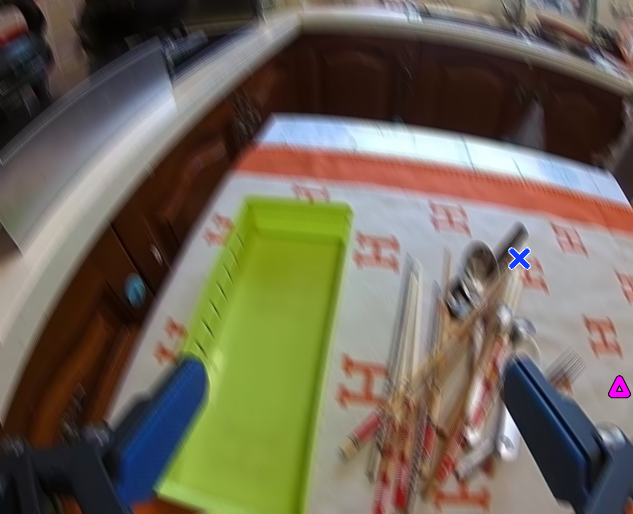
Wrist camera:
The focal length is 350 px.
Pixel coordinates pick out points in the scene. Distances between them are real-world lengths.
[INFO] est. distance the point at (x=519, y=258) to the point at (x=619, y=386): 19.2 cm.
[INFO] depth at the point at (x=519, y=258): 36.0 cm.
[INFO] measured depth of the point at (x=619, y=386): 24.1 cm.
